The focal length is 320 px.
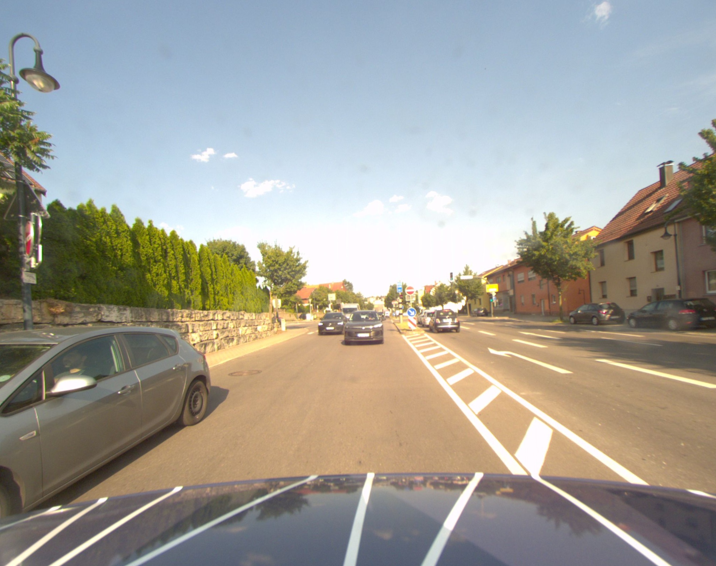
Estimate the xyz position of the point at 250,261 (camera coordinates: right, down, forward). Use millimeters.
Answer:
(-11996, -2302, 37115)

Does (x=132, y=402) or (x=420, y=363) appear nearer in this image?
(x=132, y=402)

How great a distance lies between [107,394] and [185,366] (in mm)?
1345

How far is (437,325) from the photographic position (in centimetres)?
1983

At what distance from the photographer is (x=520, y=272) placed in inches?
1708

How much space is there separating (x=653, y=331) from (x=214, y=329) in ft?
70.0

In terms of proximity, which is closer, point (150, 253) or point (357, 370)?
point (357, 370)

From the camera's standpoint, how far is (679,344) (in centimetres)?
1105

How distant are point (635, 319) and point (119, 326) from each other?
75.3 feet

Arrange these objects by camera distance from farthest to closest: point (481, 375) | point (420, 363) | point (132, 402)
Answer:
point (420, 363) > point (481, 375) > point (132, 402)

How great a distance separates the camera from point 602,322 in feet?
63.7

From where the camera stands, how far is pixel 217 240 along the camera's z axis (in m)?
35.5

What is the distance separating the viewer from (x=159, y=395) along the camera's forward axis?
3805 mm

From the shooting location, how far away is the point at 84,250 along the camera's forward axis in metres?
8.87

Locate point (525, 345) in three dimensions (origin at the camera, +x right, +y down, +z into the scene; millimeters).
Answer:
(6902, 2584, 12690)

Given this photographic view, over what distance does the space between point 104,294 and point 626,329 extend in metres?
23.1

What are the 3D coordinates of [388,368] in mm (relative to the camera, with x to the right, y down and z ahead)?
(900, 2447, 8835)

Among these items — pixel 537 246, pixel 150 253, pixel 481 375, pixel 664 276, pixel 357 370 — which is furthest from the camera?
pixel 537 246

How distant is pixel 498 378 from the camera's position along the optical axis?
7.00 meters

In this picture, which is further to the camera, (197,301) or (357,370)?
(197,301)

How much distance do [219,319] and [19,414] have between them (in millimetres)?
14379

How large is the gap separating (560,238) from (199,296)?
25.4 metres

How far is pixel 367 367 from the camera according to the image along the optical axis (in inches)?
361
